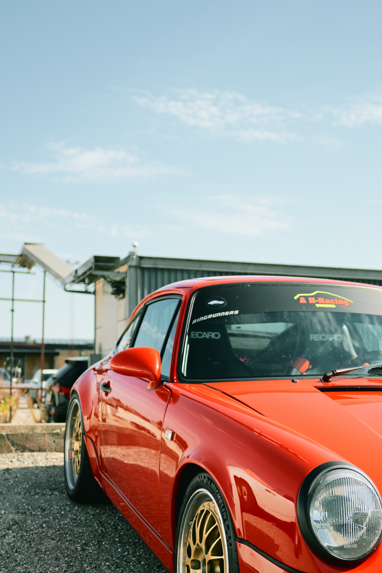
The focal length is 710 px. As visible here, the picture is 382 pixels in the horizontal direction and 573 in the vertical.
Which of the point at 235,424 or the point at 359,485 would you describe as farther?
the point at 235,424

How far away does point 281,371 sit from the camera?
299 centimetres

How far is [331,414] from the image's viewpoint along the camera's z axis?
2394mm

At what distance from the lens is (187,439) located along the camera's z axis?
103 inches

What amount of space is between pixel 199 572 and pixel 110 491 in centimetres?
166

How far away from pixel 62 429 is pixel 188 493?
491 centimetres

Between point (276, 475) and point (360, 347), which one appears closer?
point (276, 475)

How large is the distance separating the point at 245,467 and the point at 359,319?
1.37 m

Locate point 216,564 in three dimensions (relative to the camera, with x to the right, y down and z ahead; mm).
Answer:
(83, 936, 2324)

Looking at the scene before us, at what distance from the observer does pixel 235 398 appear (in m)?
2.63

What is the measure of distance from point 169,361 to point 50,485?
282 cm

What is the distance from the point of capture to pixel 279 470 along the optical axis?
198 cm

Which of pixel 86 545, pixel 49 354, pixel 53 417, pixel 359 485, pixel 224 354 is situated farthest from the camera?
pixel 49 354

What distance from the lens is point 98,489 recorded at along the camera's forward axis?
4.75 metres

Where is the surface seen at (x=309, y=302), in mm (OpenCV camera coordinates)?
(559, 77, 3314)

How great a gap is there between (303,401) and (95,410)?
2.09 meters

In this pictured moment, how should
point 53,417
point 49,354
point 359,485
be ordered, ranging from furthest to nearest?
point 49,354
point 53,417
point 359,485

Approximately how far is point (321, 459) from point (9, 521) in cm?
310

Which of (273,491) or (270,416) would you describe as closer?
(273,491)

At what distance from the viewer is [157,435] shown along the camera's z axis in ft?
9.83

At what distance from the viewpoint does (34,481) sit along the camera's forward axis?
573 cm

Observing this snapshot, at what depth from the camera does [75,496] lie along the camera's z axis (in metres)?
4.86

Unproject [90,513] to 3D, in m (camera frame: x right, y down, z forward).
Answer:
(-0.66, 1.51, 4.66)
